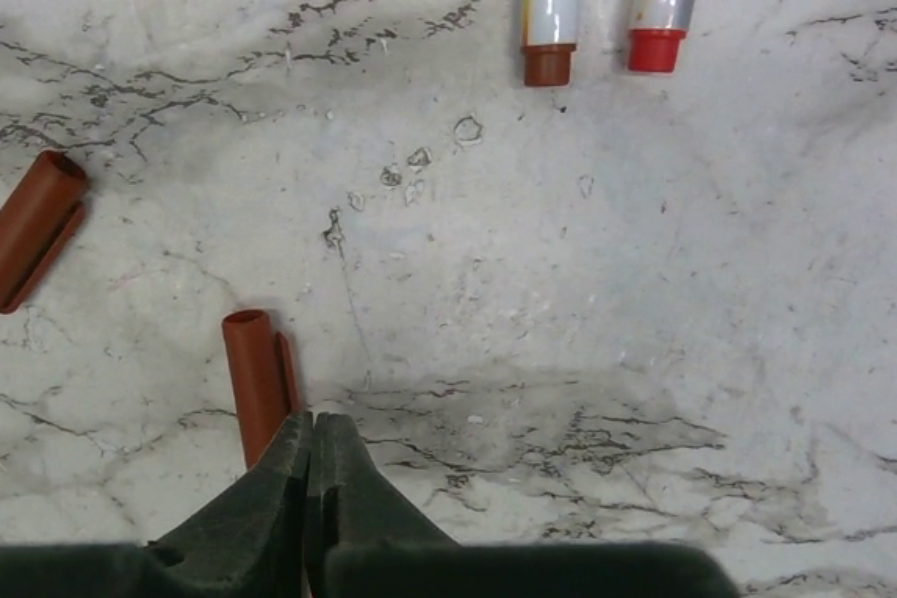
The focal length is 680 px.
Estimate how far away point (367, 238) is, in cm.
15.3
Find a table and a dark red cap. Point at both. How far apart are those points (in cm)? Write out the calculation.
Table: pixel (702, 276), depth ≈ 15.4 cm
Dark red cap: pixel (255, 376), depth ≈ 15.5 cm
Offset in the image plane ≈ 10.4 cm
Depth offset = 15.5 − 15.4 = 0.1 cm
Straight-line distance = √(offset in the image plane² + depth offset²) = √(10.4² + 0.1²) = 10.4 cm
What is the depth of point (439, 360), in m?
0.163
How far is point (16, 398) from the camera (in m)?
0.170
